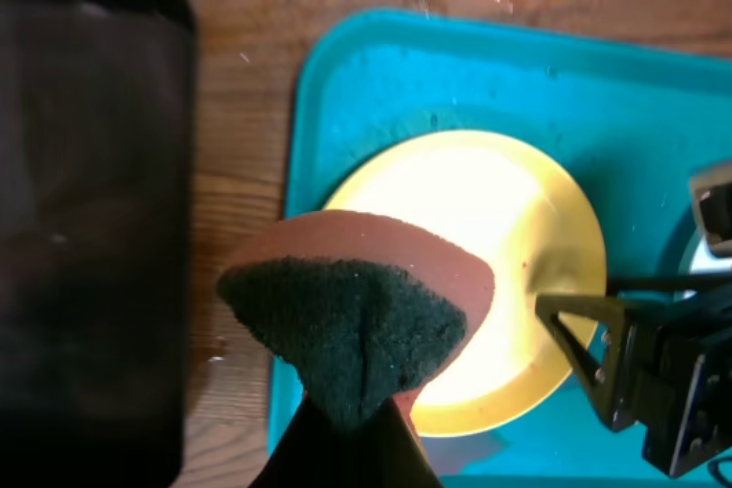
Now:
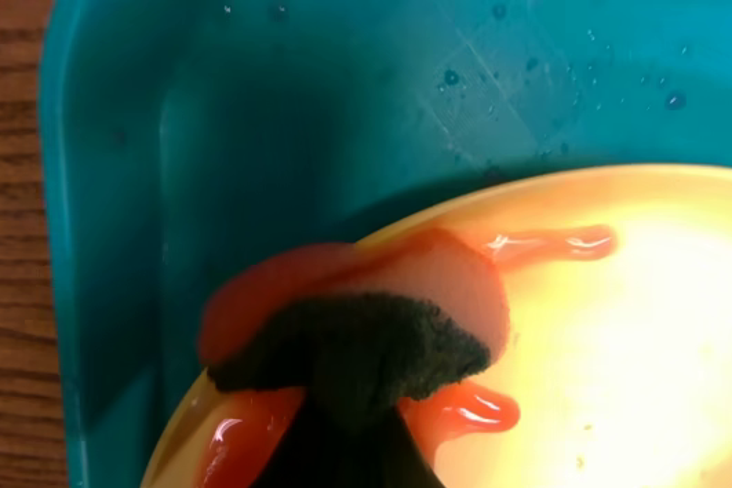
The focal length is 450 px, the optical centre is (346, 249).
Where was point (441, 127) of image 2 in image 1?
[417, 101]
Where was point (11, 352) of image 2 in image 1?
[251, 186]
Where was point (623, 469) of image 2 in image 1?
[488, 236]
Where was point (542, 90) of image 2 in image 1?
[449, 90]
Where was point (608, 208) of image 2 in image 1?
[473, 129]
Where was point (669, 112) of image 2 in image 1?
[492, 98]
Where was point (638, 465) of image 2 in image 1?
[494, 234]
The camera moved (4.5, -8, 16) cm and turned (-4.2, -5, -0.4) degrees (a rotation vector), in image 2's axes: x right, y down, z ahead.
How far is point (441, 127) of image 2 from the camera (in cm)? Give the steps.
Match in image 1: (417, 101)
Lens distortion: small
Without the rotation = (417, 101) rotated by (4.2, 5, 0.4) degrees = (462, 61)
Parallax in y = 61 - 127 = -66 px
Pixels from centre = 61 - 249 = -188 px
Depth = (focal length * move down - pixels from centre * move ahead) / parallax = (450 * (-8) - (-188) * 16) / (-66) = (-3600 - (-3008)) / (-66) = -592 / (-66) = 9.0 cm
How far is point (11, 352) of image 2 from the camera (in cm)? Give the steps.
Match in image 1: (251, 186)
Lens distortion: small
Without the rotation = (251, 186) rotated by (4.2, 5, 0.4) degrees = (291, 153)
Parallax in x = 291 - 11 = 280 px
Pixels from centre = 291 - 346 = -55 px
Depth = (focal length * move right - pixels from centre * move ahead) / parallax = (450 * 4.5 - (-55) * 16) / 280 = (2025 - (-880)) / 280 = 2905 / 280 = 10.4 cm
